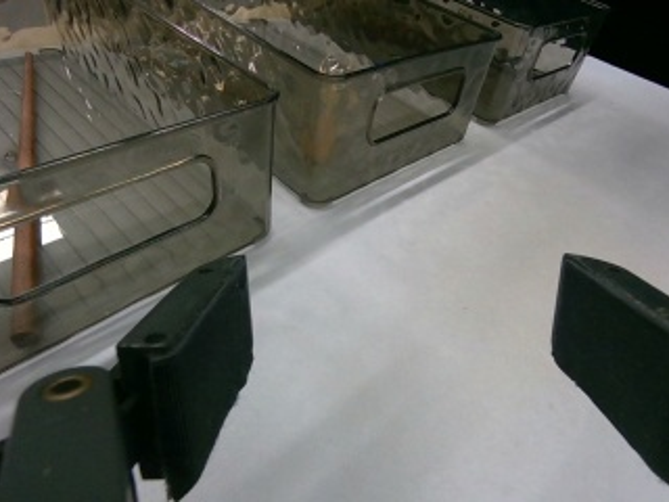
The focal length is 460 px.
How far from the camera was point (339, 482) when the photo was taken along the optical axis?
15.4 cm

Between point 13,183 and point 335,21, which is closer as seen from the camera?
point 13,183

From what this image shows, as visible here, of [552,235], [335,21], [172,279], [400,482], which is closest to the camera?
[400,482]

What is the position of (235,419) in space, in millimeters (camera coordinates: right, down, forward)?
(-36, 61, 167)

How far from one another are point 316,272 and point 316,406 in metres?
0.069

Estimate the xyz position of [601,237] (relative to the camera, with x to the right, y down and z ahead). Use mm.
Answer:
(166, -8, 270)

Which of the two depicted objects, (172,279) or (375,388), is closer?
(375,388)

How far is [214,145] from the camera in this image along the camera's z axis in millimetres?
175

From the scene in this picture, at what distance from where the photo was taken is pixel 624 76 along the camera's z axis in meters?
0.487

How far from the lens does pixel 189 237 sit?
0.195 m

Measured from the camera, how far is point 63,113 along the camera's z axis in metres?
0.294

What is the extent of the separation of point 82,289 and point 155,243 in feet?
0.097

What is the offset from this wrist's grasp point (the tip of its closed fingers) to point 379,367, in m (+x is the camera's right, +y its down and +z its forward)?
(0.001, 0.041, 0.075)

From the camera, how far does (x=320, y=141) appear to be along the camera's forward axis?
228 millimetres

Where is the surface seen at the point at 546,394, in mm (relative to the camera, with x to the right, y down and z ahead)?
(90, 61, 185)

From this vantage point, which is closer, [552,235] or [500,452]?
[500,452]

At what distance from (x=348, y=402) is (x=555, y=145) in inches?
11.13

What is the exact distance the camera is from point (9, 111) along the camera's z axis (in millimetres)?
289

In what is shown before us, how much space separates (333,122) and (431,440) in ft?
0.484

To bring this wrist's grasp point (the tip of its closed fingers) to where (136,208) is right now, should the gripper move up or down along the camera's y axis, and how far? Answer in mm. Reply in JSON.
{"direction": "up", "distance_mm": 23}

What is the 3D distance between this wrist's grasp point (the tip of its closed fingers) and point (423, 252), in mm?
133

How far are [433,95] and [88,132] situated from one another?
23.4 cm

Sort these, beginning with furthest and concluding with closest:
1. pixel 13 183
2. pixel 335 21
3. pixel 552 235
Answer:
pixel 335 21
pixel 552 235
pixel 13 183

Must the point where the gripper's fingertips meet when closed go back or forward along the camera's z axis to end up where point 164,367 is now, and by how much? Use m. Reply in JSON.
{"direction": "back", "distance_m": 0.047}

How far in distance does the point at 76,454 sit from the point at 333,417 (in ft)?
0.418

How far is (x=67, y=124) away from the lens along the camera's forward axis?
0.285 metres

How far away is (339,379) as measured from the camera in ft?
0.597
